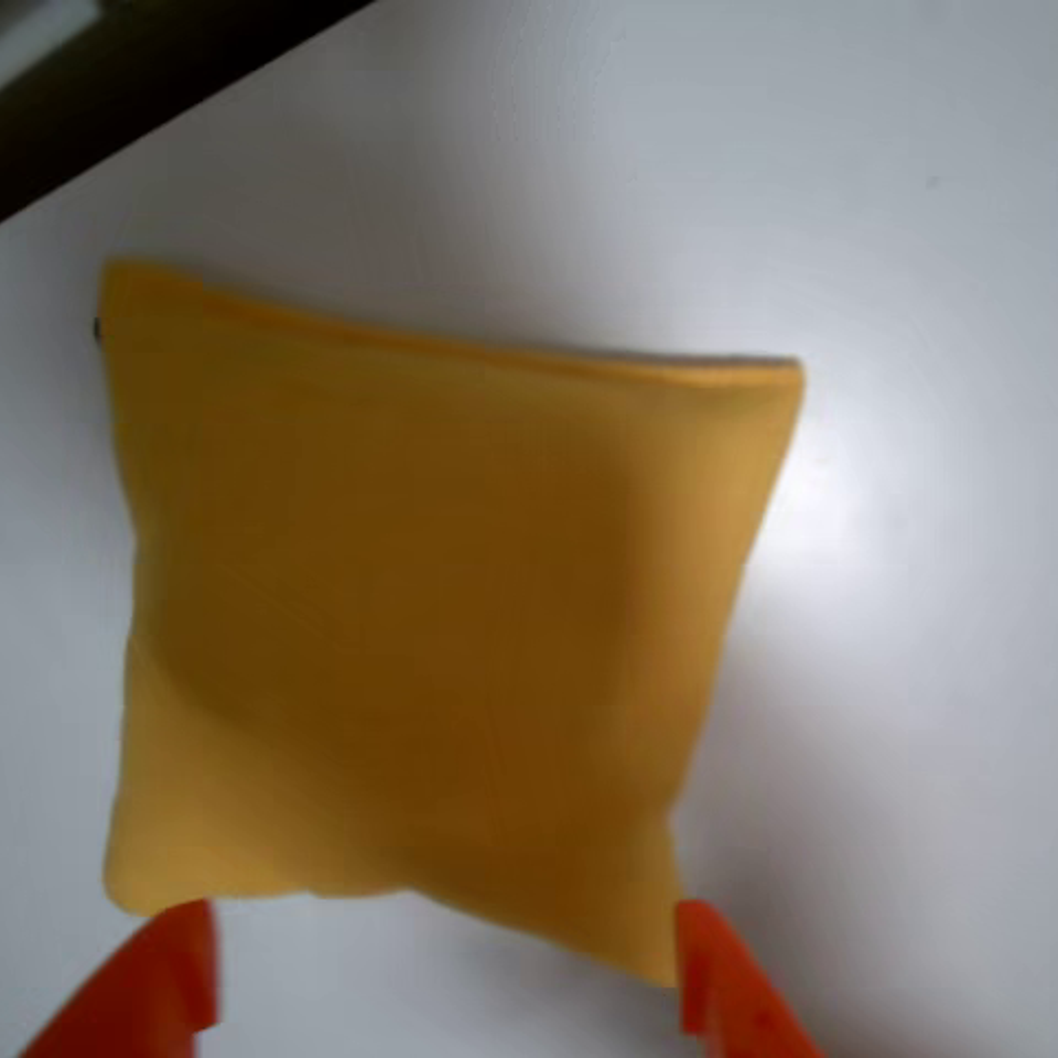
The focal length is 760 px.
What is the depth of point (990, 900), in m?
0.190
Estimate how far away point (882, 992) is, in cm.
20.3
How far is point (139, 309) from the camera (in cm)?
13.6
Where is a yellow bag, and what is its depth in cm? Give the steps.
Pixel: (430, 631)
Edge pixels: (132, 587), (714, 676)
Size in pixels = sqrt((714 - 132)^2 + (676 - 587)^2) = 589 px
Actual size ≈ 11.9 cm
Distance = focal length * actual size / size in pixels = 760 * 11.9 / 589 = 15.4 cm
